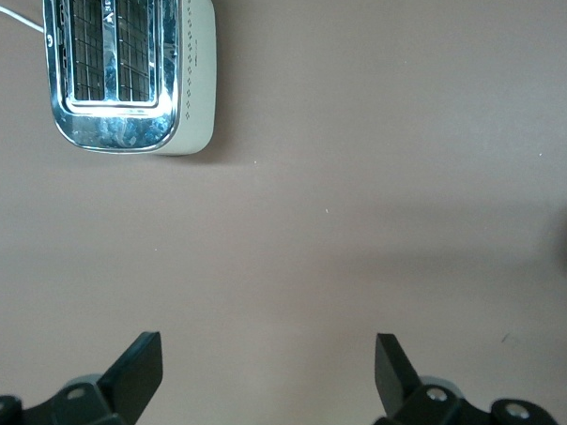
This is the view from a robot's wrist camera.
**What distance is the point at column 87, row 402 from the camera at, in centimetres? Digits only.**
10.5

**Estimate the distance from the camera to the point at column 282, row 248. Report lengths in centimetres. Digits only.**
60.3

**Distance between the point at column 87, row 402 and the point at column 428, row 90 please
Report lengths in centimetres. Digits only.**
57.9

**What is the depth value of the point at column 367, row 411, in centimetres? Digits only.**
63.1

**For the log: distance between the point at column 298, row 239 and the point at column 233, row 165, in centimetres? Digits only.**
16.0

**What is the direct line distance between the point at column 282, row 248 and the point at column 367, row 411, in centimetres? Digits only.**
33.1

